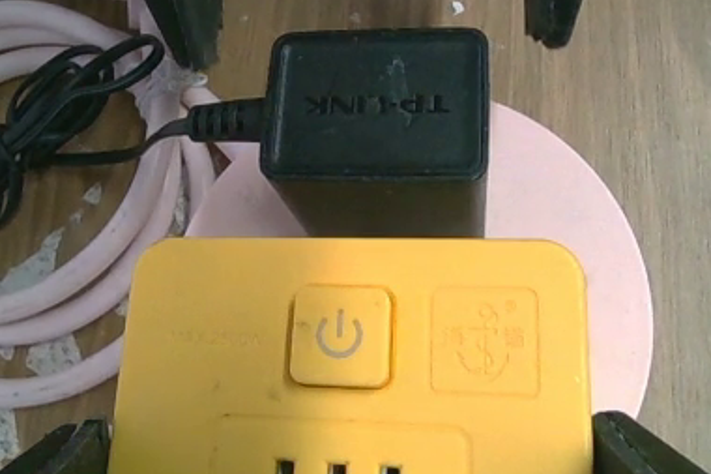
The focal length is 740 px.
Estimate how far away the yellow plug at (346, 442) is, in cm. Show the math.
Physical span ~ 5.7 cm
Opposite edges: (113, 442), (590, 442)
Span in the image = 590 - 113 = 477 px
Distance from the camera = focal length * physical span / span in the image = 740 * 5.7 / 477 = 8.8 cm
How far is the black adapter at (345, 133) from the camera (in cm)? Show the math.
Physical span ~ 3.4 cm
Opposite edges: (262, 133), (487, 133)
Span in the image = 487 - 262 = 225 px
Distance from the camera = focal length * physical span / span in the image = 740 * 3.4 / 225 = 11.2 cm
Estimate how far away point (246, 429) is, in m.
0.088
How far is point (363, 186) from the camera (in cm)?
11.1
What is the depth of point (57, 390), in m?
0.181
